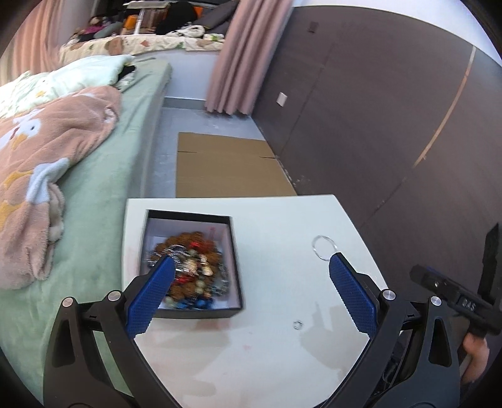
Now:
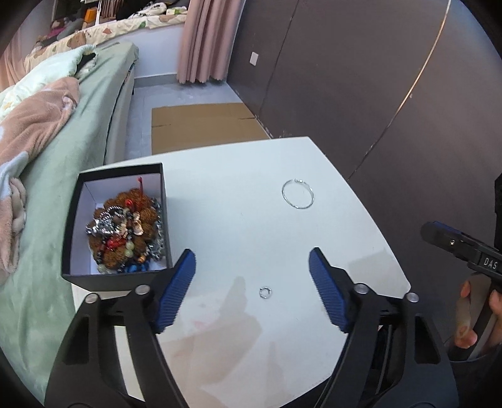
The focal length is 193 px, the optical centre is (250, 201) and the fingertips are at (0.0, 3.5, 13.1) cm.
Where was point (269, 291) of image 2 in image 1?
[301, 324]
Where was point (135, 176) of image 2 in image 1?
[202, 222]
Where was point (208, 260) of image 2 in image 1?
[254, 297]
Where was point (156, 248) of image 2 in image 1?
[218, 286]
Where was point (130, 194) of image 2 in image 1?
[194, 236]
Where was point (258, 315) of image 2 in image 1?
[292, 342]
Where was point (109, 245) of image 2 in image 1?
[176, 281]
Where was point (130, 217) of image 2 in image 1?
[198, 259]
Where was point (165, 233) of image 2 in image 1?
[236, 278]
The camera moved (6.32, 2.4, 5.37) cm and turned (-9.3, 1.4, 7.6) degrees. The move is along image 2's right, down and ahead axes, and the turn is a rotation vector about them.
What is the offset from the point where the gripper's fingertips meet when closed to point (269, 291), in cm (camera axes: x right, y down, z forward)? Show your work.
In image 1: (301, 324)
Lens distortion: too large to triangulate
Depth by eye ≈ 19.4 cm
Right of the camera ≈ 2.1 cm
Down from the camera ≈ 9.9 cm
From the fingertips = (right, down, depth) − fingertips = (2.1, 9.9, 19.4) − (0.0, 3.5, 13.1) = (2.1, 6.4, 6.3) cm
If I closed now, would that point be between the fingertips? no
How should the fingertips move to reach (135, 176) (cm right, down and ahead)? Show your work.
In image 1: (202, 222)
Lens distortion: too large to triangulate
Depth by eye ≈ 18.5 cm
Right of the camera ≈ -12.7 cm
Down from the camera ≈ -2.7 cm
From the fingertips = (right, down, depth) − fingertips = (-12.7, -2.7, 18.5) − (0.0, 3.5, 13.1) = (-12.7, -6.2, 5.4) cm
If I closed now, would that point be between the fingertips? no
